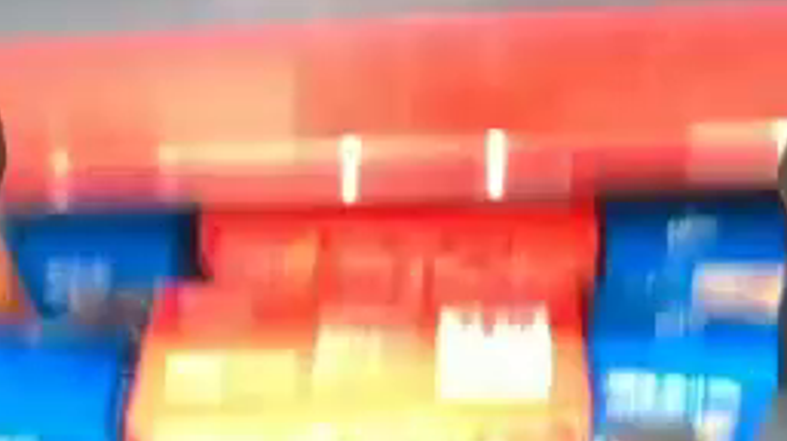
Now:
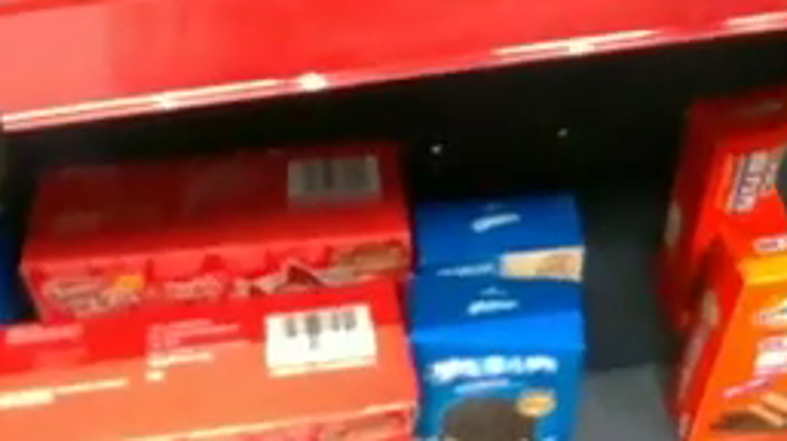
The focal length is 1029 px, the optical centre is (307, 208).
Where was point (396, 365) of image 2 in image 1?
[569, 369]
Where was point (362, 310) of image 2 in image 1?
[540, 310]
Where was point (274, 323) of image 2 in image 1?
[448, 314]
